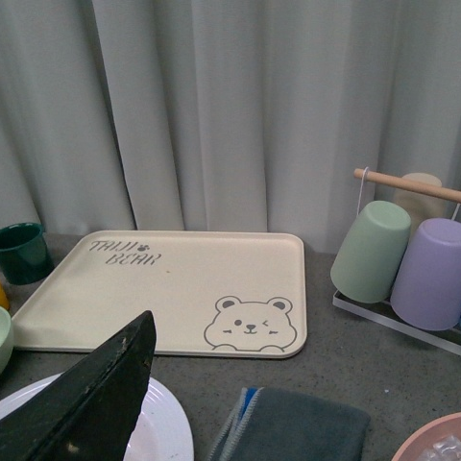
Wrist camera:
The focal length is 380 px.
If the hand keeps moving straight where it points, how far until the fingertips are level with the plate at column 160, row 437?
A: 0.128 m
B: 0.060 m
A

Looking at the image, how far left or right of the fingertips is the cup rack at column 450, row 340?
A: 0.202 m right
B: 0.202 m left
A

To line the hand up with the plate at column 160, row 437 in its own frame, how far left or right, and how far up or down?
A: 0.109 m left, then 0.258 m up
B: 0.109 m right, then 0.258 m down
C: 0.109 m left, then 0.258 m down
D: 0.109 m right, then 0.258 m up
C

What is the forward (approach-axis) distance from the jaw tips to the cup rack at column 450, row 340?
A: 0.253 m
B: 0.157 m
A

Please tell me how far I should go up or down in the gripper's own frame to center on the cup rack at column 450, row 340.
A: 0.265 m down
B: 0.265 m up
A

